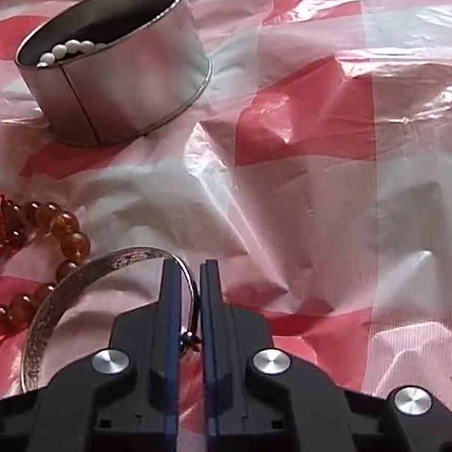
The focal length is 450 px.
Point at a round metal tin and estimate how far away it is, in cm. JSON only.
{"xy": [115, 98], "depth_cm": 20.5}
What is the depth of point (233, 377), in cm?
7.7
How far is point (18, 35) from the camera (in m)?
0.316
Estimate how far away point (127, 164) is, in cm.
18.6
